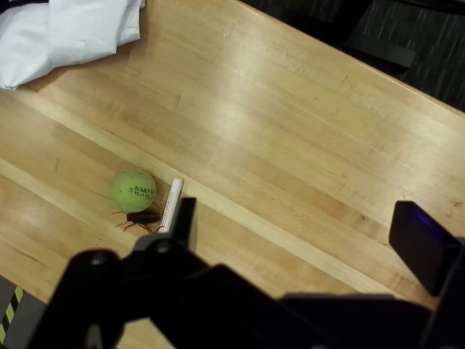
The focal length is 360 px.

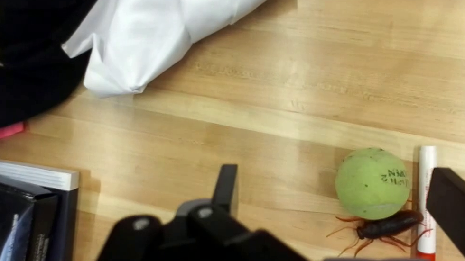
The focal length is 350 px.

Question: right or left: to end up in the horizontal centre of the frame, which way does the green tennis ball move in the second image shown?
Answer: Left.

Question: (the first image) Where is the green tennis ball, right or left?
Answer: Left.

